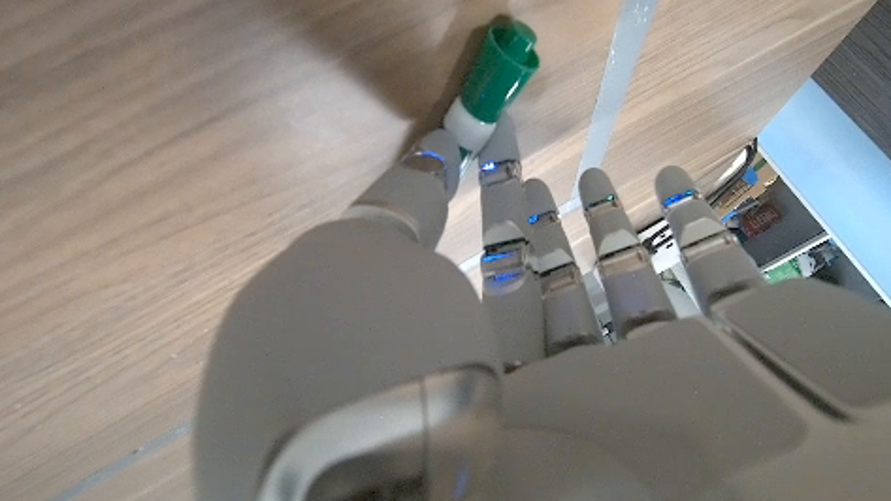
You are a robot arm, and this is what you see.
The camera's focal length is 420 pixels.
Measured side to side, is the green cap @ [505, 63] larger than 30 millimetres? Write 1 for yes and 0 for no.
0
